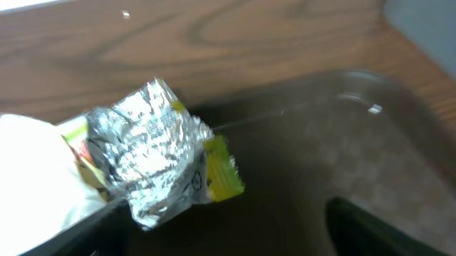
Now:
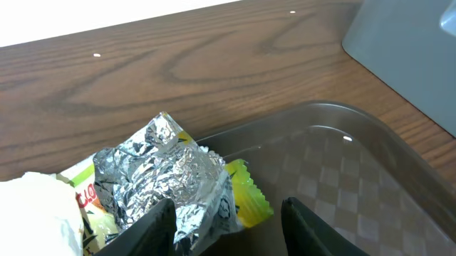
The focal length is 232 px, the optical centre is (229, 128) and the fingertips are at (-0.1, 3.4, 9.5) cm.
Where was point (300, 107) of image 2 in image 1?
[327, 75]
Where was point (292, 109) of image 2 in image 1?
[318, 77]
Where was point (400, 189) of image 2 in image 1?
[426, 165]
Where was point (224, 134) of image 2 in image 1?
[244, 98]
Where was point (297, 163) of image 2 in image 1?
[319, 132]
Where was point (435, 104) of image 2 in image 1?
out of view
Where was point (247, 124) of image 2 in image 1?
[268, 91]
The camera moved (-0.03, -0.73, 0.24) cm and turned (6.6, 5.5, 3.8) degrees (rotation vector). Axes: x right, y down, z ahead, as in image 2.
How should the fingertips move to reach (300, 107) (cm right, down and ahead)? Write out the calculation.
Match in image 1: (327, 75)
Lens distortion: small
With the camera's turn undone = (327, 75) rotated by (-6.6, -5.5, -3.8) degrees = (297, 99)
Shift in y = 99 - 107 = -8 px, too small to triangulate
Depth by eye: about 18.0 cm
Right of the camera = (x - centre x) * depth / focal length = (300 - 229) * 18.0 / 232 = 5.5 cm
Down from the camera = (y - centre y) * depth / focal length = (107 - 128) * 18.0 / 232 = -1.6 cm
From the fingertips = (right, down, depth) - fingertips = (5.5, -1.6, 18.0) - (-0.1, 3.4, 9.5) = (5.6, -5.0, 8.5) cm
Would the fingertips close on that exact spot? no
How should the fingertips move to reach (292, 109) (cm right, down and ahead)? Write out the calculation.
Match in image 1: (318, 77)
Lens distortion: small
With the camera's turn undone = (318, 77) rotated by (-6.6, -5.5, -3.8) degrees = (289, 101)
Shift in y = 101 - 109 = -8 px, too small to triangulate
Depth by eye: about 17.9 cm
Right of the camera = (x - centre x) * depth / focal length = (292 - 229) * 17.9 / 232 = 4.9 cm
Down from the camera = (y - centre y) * depth / focal length = (109 - 128) * 17.9 / 232 = -1.5 cm
From the fingertips = (right, down, depth) - fingertips = (4.9, -1.5, 17.9) - (-0.1, 3.4, 9.5) = (5.0, -4.9, 8.4) cm
Would the fingertips close on that exact spot? no
